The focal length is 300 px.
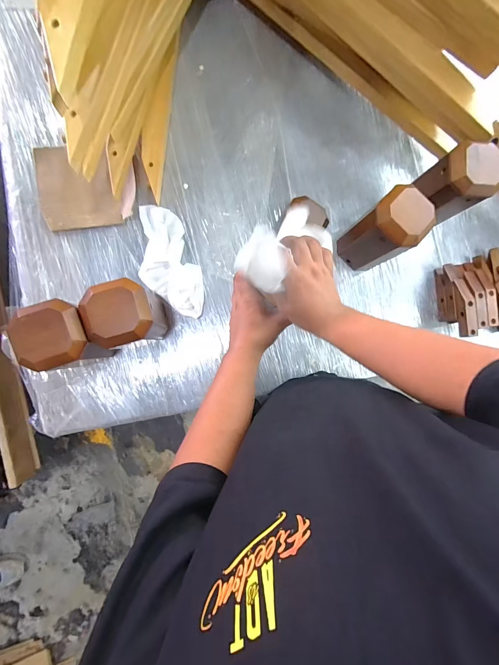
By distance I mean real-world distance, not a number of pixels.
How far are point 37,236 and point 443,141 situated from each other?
884 millimetres

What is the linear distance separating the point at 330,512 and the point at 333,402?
0.16m

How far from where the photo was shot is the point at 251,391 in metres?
0.45

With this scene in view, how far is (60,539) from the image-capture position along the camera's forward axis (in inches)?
54.88

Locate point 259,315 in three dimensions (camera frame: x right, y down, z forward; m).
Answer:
(0.016, -0.027, 0.488)

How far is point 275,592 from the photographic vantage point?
182 millimetres

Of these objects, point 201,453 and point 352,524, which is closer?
point 352,524

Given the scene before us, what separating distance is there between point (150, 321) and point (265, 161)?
0.47m

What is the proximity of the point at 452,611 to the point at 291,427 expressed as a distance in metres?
0.21

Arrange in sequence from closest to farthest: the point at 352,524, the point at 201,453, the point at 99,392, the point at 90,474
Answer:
the point at 352,524, the point at 201,453, the point at 99,392, the point at 90,474

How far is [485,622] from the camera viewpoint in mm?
137

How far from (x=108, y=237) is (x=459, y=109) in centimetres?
72.1

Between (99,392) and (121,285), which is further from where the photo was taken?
(99,392)

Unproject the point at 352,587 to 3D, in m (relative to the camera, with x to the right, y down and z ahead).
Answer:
(0.057, 0.142, 0.168)

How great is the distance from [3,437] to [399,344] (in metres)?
0.99

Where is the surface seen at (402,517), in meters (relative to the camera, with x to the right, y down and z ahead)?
(0.096, 0.116, 0.189)

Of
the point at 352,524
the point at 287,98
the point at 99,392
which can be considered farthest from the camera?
the point at 287,98

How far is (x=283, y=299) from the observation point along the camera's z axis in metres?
0.46

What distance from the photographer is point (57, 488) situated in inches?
55.24

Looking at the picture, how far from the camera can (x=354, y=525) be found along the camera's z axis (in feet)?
0.66

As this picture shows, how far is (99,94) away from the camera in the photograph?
18.66 inches

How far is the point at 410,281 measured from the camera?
0.71 metres

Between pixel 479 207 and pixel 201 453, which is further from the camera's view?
pixel 479 207
